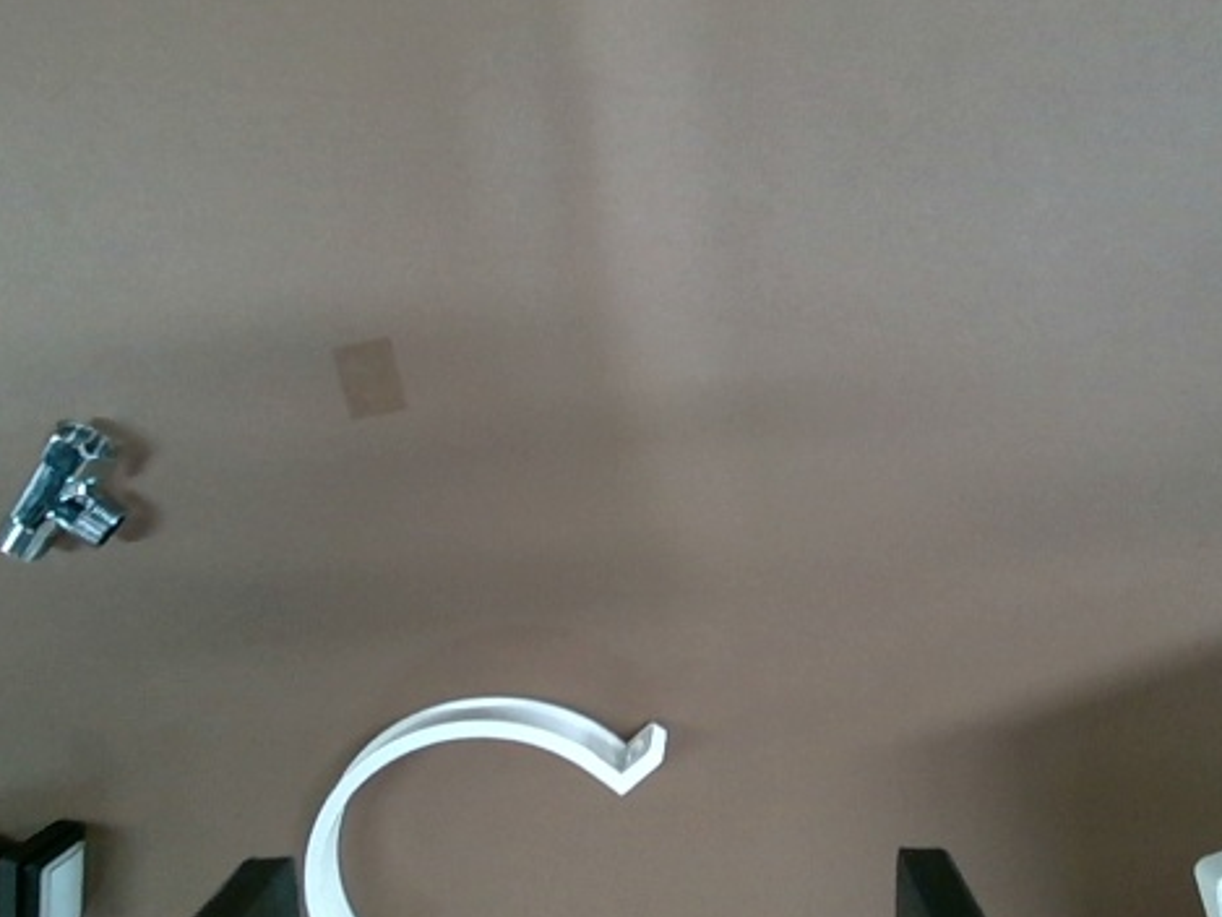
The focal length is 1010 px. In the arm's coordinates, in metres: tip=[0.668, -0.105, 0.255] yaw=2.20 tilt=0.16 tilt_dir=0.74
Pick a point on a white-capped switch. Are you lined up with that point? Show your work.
White-capped switch: at (9, 884)
Spot straight below the gripper: (629, 485)
Error right in the picture ≈ -0.264 m
Error up in the picture ≈ -0.157 m
Picture right, in the arm's axes = (cos(yaw), sin(yaw)) = (cos(2.20), sin(2.20)) = (-0.589, 0.808)
Picture up, in the arm's axes = (-sin(yaw), cos(yaw)) = (-0.808, -0.589)
Move = error right * picture right + error up * picture up = -0.264 * (-0.589, 0.808) + (-0.157) * (-0.808, -0.589) = (0.282, -0.121) m
Goal = tip + move = (0.668, -0.105) + (0.282, -0.121) = (0.950, -0.226) m
Length of the move = sqrt(0.282^2 + (-0.121)^2) = 0.307 m
Lined up (within 0.02 m)? 0.307 >= 0.02, so no
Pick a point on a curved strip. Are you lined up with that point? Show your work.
Curved strip: at (332, 874)
Spot straight below the gripper: (629, 485)
Error right in the picture ≈ -0.138 m
Error up in the picture ≈ -0.172 m
Picture right, in the arm's axes = (cos(yaw), sin(yaw)) = (cos(2.20), sin(2.20)) = (-0.589, 0.808)
Picture up, in the arm's axes = (-sin(yaw), cos(yaw)) = (-0.808, -0.589)
Move = error right * picture right + error up * picture up = -0.138 * (-0.589, 0.808) + (-0.172) * (-0.808, -0.589) = (0.220, -0.010) m
Goal = tip + move = (0.668, -0.105) + (0.220, -0.010) = (0.888, -0.115) m
Length of the move = sqrt(0.220^2 + (-0.010)^2) = 0.220 m
Lined up (within 0.02 m)? 0.220 >= 0.02, so no
